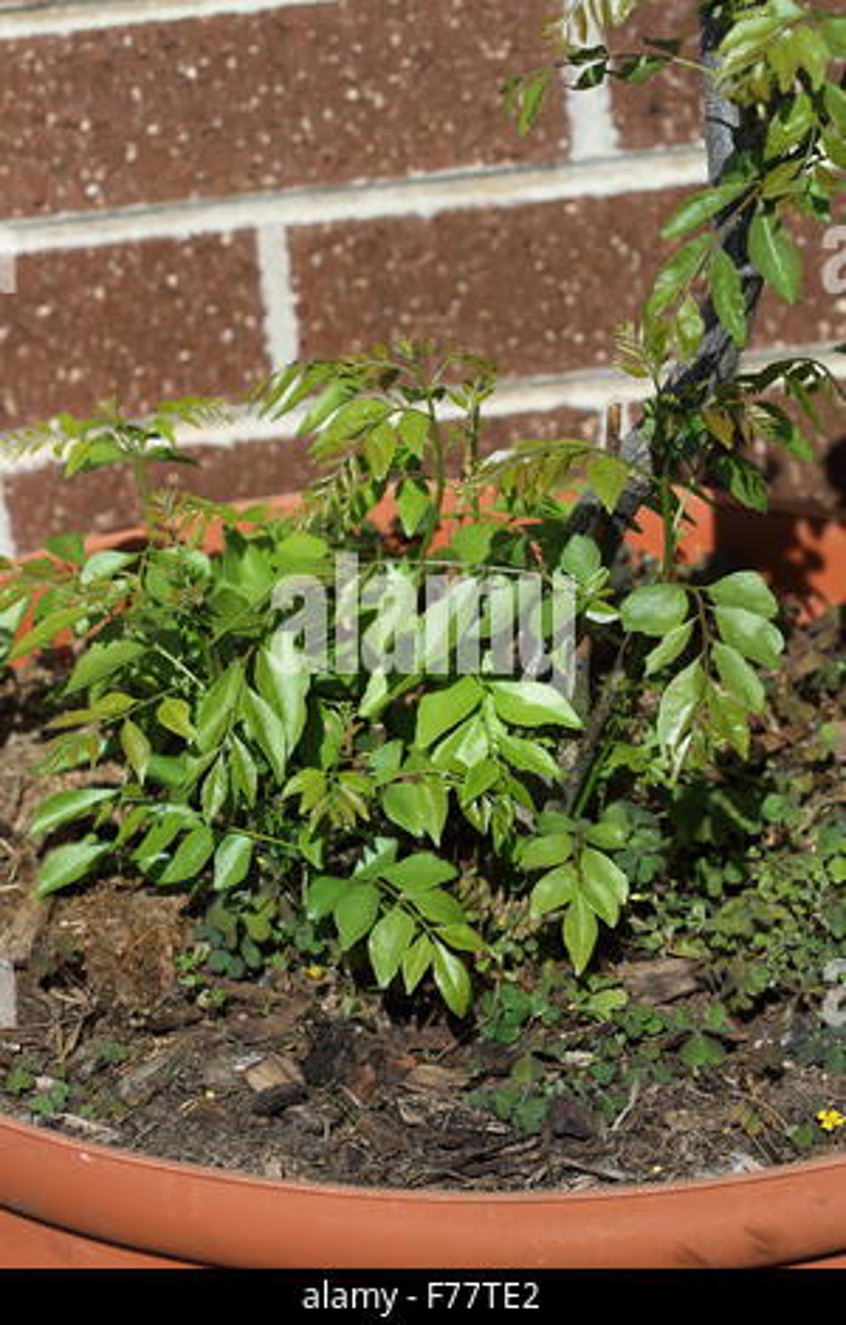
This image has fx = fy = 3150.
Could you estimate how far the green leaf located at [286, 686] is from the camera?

94 cm

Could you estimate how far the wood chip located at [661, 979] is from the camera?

103 cm

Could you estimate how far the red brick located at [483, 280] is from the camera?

126 cm

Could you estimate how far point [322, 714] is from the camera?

100 cm

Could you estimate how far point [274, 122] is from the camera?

123 cm

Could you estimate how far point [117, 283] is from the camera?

125 cm

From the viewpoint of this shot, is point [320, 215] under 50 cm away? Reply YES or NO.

NO

